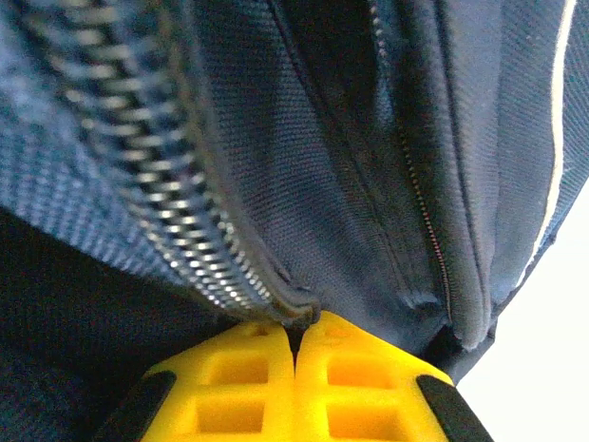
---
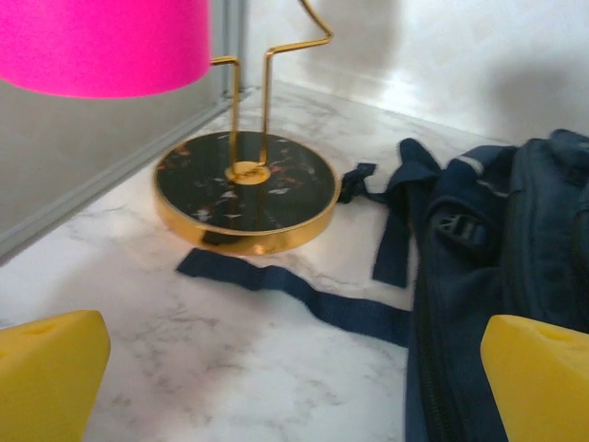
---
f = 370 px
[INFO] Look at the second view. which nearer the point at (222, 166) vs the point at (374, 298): the point at (374, 298)
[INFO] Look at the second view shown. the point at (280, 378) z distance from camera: 20 cm
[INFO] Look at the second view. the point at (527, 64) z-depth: 42 cm
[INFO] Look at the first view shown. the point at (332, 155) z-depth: 8 cm
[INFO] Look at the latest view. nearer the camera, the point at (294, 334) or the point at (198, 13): the point at (198, 13)
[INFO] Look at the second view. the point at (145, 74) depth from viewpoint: 13 cm
